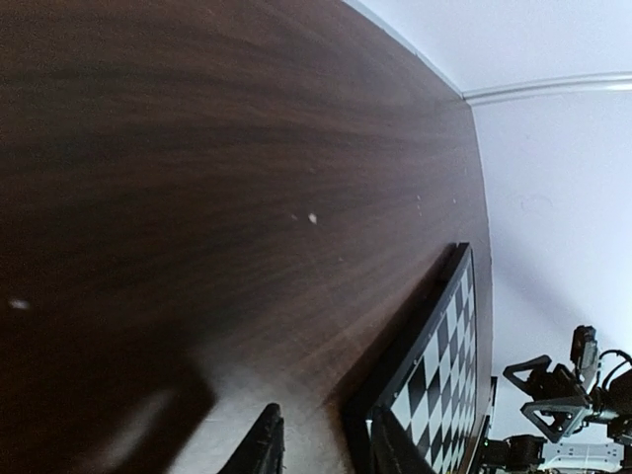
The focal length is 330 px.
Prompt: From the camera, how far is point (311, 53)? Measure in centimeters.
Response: Looks like 14.3 cm.

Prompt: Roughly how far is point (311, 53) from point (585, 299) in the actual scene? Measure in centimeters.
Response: About 78.0 cm, straight-line.

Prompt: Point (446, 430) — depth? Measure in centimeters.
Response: That's 26.6 cm.

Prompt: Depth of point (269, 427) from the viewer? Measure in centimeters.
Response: Point (269, 427) sits about 7.7 cm away.

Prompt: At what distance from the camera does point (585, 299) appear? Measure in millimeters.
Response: 593 mm.

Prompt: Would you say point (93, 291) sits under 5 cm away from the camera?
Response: no

